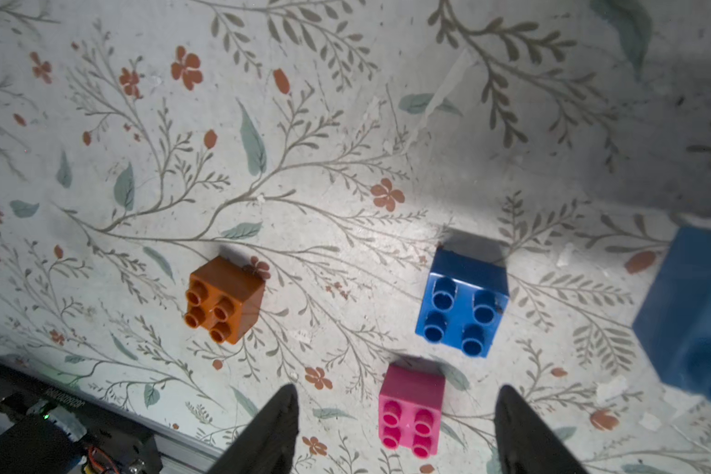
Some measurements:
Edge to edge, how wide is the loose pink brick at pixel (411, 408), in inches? Approx. 1.2 inches.
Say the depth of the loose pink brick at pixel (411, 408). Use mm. Approx. 151 millimeters.
